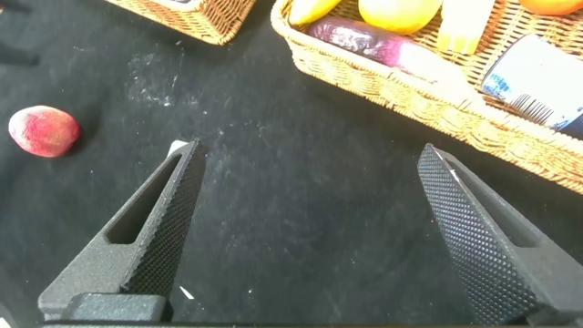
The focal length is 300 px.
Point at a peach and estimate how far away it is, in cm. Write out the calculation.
Pixel: (43, 130)
Opposite edges: (35, 155), (51, 107)
Apparent size = √((51 − 35)² + (155 − 107)²) = 51 px
True size ≈ 6.9 cm
Distance from the camera = focal length × true size / apparent size = 300 × 6.9 / 51 = 40.6 cm
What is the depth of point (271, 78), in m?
0.342
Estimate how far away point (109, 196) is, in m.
0.383
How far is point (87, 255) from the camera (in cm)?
7.6
